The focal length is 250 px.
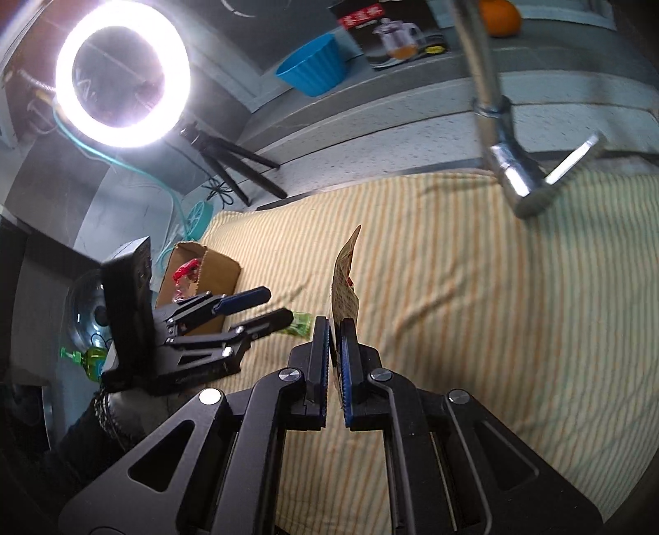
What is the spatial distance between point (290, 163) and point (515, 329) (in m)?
0.445

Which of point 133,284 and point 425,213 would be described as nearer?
point 133,284

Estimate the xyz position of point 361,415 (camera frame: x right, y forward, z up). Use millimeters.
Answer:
(9, 65, -46)

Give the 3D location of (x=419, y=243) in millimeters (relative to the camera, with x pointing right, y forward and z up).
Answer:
(77, 212, 15)

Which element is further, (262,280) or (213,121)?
(213,121)

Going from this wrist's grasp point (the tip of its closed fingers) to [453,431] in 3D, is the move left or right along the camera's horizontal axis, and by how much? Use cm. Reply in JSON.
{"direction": "right", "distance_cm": 3.2}

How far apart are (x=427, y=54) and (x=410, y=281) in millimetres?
282

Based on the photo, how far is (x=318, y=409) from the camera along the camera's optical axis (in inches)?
2.67

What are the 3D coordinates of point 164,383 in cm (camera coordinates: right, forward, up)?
(-11.1, 12.9, -8.3)

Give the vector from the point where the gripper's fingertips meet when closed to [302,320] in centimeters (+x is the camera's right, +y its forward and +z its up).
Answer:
(-2.9, 12.3, -2.5)

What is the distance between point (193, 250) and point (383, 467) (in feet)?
1.451

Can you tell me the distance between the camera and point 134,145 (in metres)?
0.289

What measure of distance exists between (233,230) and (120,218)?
43.0 cm

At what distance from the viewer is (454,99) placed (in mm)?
257

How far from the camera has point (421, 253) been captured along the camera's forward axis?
207 millimetres

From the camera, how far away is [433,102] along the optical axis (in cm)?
27.3

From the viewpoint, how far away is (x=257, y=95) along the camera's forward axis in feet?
1.448

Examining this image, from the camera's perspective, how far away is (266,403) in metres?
0.062

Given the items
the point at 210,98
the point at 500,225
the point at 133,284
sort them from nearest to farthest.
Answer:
the point at 133,284, the point at 500,225, the point at 210,98

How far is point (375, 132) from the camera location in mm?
354

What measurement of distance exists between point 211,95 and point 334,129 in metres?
0.285

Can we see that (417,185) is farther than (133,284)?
Yes

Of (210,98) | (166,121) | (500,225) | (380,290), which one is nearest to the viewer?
(500,225)

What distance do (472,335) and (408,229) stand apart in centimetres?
11.0

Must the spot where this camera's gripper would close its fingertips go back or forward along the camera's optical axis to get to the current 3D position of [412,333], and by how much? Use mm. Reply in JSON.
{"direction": "forward", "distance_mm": 56}

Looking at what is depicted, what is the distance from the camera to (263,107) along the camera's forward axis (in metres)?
0.461

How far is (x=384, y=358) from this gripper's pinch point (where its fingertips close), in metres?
0.086
